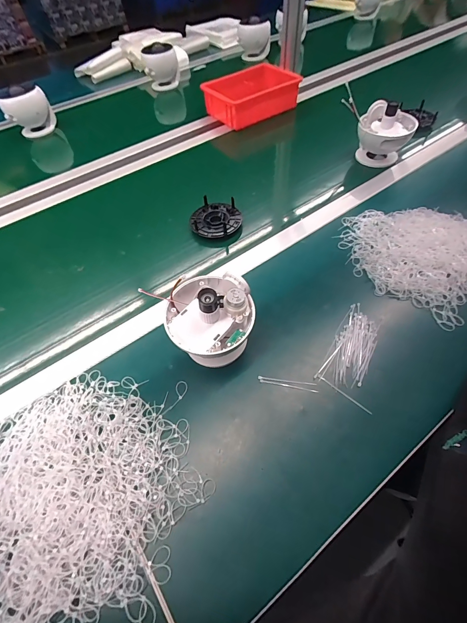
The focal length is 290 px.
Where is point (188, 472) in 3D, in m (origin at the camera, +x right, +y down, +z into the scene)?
(-0.053, 0.191, 0.348)

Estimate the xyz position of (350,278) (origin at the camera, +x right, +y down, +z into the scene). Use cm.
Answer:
(19.8, -5.7, 50.1)

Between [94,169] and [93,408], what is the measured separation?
1.983 ft

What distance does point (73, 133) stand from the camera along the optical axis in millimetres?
1031

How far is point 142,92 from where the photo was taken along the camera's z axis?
116.4cm

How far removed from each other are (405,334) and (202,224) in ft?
1.321

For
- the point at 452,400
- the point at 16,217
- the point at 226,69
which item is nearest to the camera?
the point at 452,400

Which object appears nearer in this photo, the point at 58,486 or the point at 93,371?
the point at 58,486

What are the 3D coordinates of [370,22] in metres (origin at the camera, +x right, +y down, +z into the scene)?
(0.591, -1.243, 1.268)

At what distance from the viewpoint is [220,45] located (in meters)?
1.123

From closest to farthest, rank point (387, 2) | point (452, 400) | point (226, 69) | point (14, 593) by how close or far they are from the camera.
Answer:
point (14, 593), point (452, 400), point (226, 69), point (387, 2)

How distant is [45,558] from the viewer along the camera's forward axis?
0.299 meters

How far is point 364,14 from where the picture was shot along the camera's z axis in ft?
4.054

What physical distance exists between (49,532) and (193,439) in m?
0.170

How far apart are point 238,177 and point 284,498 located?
81.9cm

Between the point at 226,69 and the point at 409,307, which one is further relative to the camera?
the point at 226,69

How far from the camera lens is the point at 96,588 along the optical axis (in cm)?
29.1

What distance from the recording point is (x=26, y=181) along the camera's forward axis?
1.314 m

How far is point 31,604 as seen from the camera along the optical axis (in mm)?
285

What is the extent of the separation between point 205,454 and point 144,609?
14.5 centimetres

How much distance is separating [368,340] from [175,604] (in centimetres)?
37.7

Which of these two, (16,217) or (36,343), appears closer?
(36,343)

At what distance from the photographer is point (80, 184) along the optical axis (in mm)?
702
